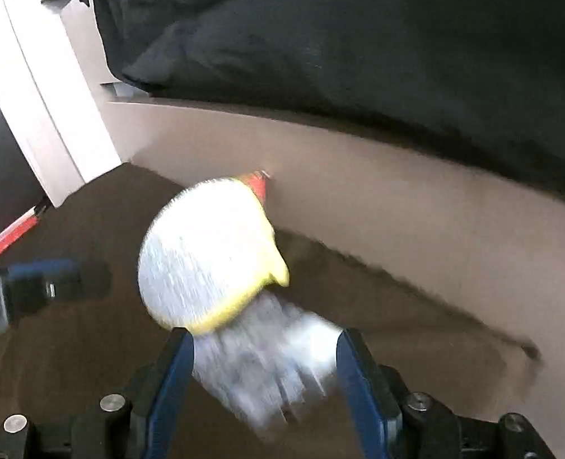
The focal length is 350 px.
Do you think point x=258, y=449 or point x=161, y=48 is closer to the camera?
point x=258, y=449

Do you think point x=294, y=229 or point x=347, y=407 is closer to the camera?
point x=347, y=407

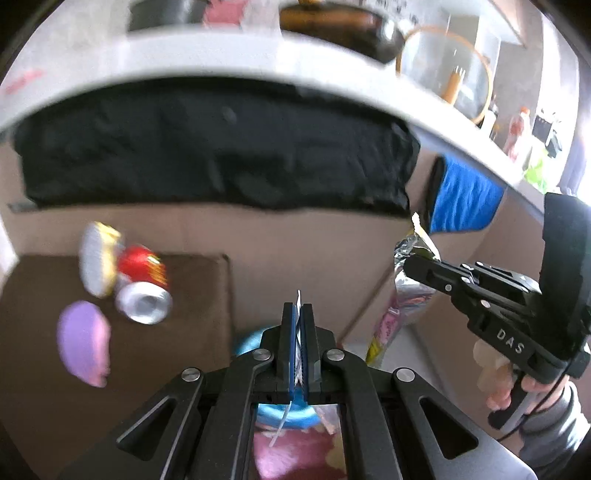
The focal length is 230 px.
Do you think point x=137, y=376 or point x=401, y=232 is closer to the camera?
point x=137, y=376

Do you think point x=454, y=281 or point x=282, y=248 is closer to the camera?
point x=454, y=281

